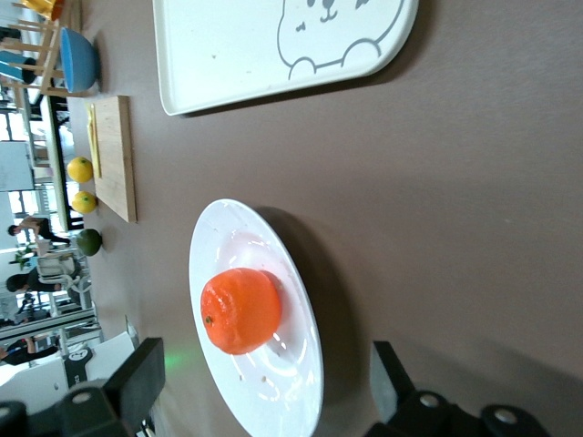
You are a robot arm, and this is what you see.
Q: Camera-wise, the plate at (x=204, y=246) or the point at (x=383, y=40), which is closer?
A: The point at (x=383, y=40) is closest.
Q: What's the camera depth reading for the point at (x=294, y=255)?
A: Its depth is about 300 mm.
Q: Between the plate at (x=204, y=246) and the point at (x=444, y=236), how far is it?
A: Approximately 256 mm.
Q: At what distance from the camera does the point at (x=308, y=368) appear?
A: The camera is 285 mm from the point at (x=308, y=368).
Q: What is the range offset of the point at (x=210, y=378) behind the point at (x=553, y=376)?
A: It's 333 mm farther away.
